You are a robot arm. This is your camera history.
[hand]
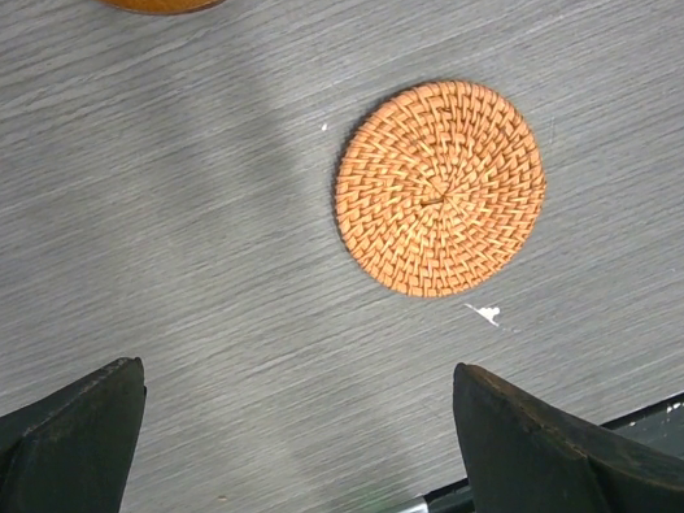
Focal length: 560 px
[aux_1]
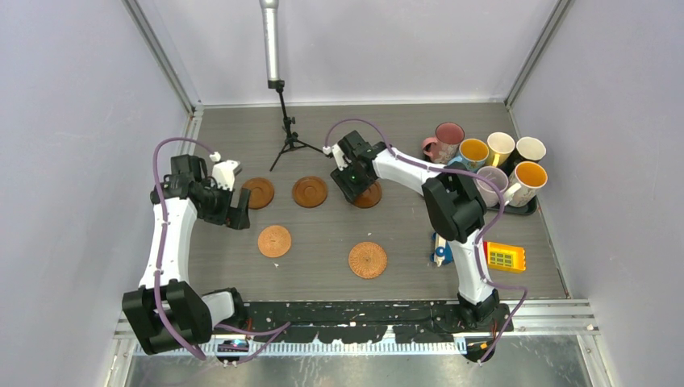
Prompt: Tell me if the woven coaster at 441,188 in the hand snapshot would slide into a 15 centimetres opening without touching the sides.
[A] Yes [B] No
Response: [A]

